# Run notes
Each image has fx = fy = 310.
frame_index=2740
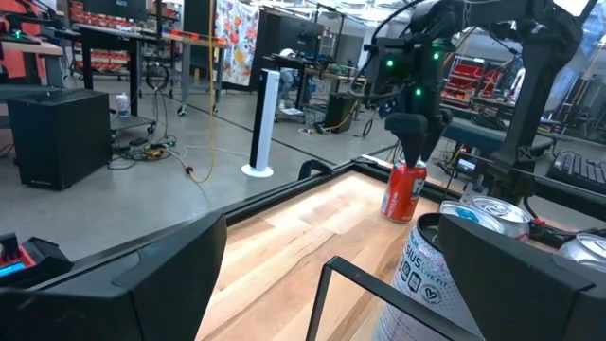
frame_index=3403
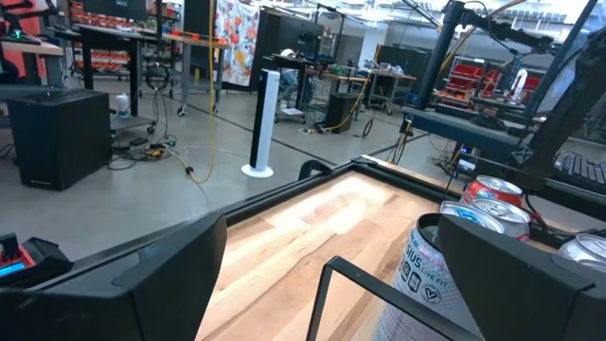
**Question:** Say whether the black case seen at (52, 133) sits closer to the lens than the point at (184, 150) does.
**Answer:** yep

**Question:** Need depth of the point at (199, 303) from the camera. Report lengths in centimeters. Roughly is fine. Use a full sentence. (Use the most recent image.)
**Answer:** In camera coordinates, the point at (199, 303) has a depth of 9 cm.

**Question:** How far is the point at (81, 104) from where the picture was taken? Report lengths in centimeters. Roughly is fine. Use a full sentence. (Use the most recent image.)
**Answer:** The point at (81, 104) sits 192 cm from the camera.

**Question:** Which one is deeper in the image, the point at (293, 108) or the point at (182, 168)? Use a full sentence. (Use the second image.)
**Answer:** Of the pair the point at (182, 168) and the point at (293, 108), the one farther out is the point at (293, 108).

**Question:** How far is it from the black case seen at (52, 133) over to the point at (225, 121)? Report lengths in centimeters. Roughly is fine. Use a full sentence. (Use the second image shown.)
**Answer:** Taking depth into account, the black case seen at (52, 133) and the point at (225, 121) are 220 cm apart.

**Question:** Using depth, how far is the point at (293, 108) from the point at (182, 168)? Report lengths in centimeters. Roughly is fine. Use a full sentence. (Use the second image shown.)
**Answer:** The actual distance between the point at (293, 108) and the point at (182, 168) is close to 230 cm.

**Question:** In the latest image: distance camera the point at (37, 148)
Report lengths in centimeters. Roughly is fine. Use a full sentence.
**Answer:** The distance from the camera to the point at (37, 148) is 177 cm.

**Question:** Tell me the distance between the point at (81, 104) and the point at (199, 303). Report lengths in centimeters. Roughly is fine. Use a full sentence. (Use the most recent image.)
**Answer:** The point at (81, 104) and the point at (199, 303) are 236 cm apart.

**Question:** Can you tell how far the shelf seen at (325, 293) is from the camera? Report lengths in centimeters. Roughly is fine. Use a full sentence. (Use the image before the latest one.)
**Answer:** Seen from the camera, the shelf seen at (325, 293) lies at a depth of 17 cm.

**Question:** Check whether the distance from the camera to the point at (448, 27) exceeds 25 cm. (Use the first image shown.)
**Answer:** yep

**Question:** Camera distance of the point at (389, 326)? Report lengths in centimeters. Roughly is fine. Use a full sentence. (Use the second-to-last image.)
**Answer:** From where the picture was taken, the point at (389, 326) is about 19 cm away.

